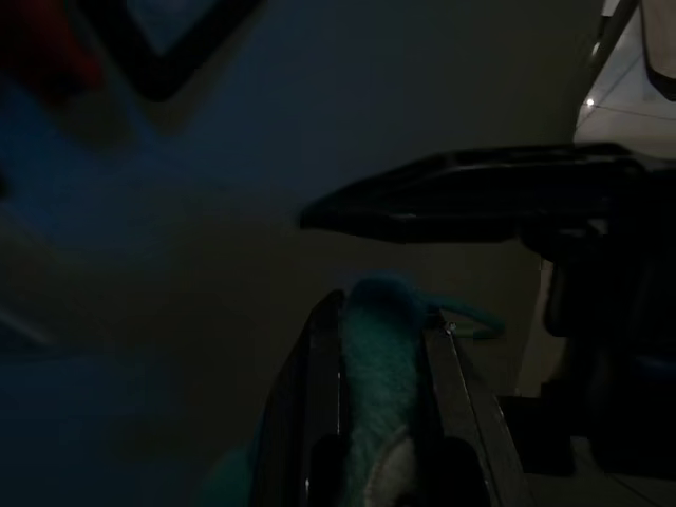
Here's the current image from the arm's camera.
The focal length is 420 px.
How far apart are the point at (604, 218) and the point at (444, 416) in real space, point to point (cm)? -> The distance is about 6.9 cm.
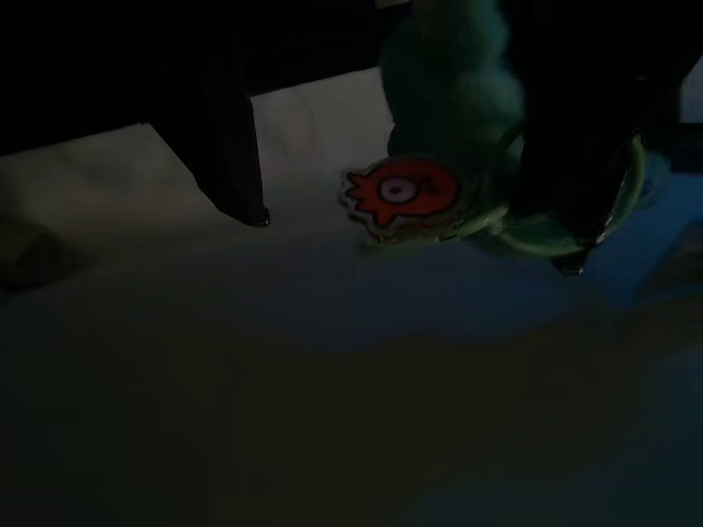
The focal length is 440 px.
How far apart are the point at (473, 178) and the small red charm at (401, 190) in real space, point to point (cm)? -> The distance is about 1.7 cm.
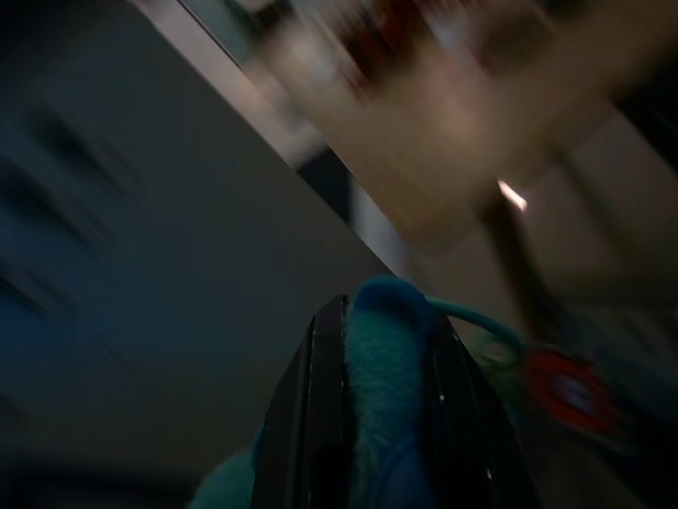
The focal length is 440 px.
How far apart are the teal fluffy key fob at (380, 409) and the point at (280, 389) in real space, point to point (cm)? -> The distance is about 1.8 cm.
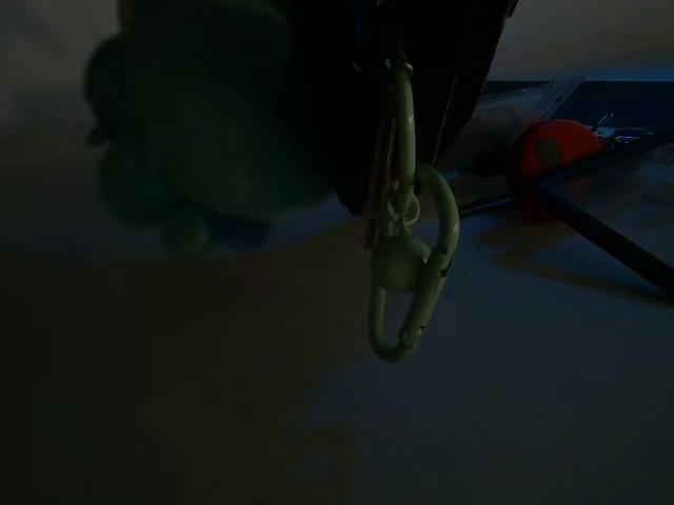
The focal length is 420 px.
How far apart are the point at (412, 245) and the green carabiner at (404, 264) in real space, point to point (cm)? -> The distance is about 0.4 cm.
